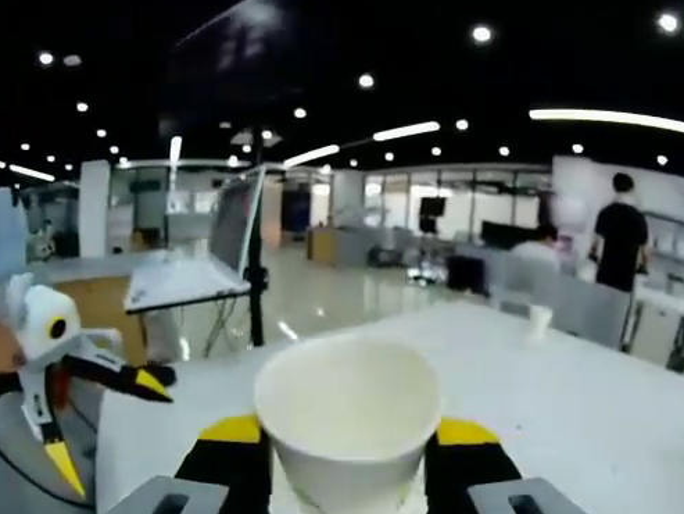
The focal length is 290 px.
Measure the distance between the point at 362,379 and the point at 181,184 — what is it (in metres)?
6.52

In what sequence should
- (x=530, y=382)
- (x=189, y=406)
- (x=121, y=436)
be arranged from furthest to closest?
(x=530, y=382) → (x=189, y=406) → (x=121, y=436)

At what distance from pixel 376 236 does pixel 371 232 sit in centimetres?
13.3

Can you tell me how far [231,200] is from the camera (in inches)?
28.05

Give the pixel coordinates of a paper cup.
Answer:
(347,425)

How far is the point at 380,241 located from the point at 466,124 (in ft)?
9.10

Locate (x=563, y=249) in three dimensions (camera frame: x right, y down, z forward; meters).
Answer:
(2.168, -0.135, 2.289)

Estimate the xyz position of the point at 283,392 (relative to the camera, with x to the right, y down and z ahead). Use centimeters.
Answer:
(-2.1, 4.7, 9.4)

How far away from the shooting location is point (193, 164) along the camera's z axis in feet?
17.88

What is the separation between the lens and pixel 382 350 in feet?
0.37

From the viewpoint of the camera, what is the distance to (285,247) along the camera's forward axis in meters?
6.20

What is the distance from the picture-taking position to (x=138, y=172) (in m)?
4.99

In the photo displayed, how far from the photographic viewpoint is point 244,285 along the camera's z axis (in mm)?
572

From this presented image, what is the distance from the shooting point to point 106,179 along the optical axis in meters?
4.65

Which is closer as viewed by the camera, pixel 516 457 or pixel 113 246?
pixel 516 457

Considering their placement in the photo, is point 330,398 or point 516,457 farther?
point 516,457

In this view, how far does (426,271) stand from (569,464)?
513.0 centimetres

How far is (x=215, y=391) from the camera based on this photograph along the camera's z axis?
44.2 centimetres
